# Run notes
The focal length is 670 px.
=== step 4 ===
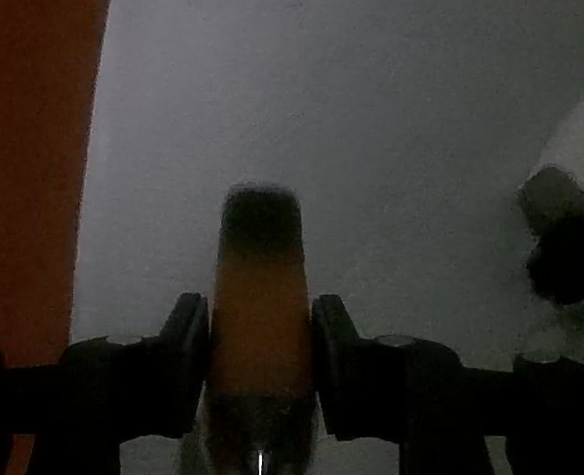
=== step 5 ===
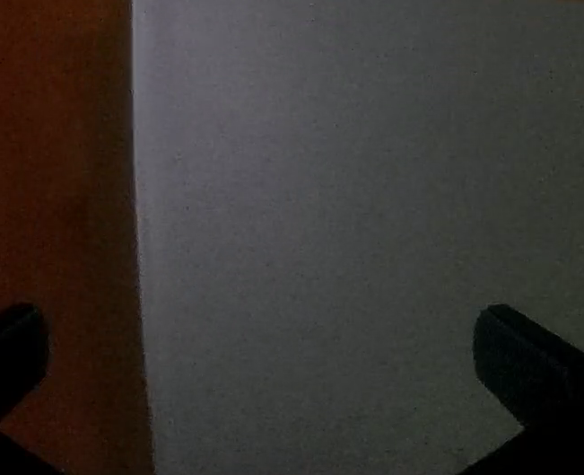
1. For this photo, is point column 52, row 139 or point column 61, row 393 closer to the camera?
point column 61, row 393
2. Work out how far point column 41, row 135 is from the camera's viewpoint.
34.3 cm
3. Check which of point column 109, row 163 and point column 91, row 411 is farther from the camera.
point column 109, row 163
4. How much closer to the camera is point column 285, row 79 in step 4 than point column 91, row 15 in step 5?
11.7 cm
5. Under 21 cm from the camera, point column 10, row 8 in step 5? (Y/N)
N
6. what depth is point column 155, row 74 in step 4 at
25.8 cm
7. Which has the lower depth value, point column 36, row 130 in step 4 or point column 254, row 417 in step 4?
point column 254, row 417 in step 4
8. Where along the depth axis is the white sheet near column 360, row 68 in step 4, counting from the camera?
27.6 cm
